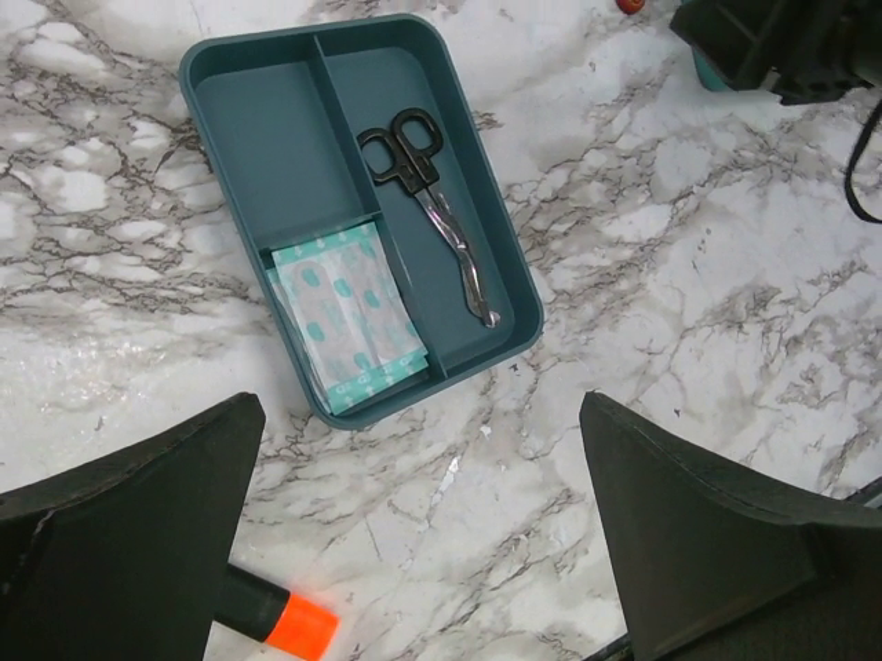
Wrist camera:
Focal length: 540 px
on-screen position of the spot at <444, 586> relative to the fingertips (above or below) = Below.
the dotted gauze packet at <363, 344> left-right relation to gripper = Left.
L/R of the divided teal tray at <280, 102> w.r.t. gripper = Left.
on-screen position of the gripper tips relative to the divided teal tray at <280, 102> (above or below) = Below.
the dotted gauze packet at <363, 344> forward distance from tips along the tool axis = 11.7 cm.
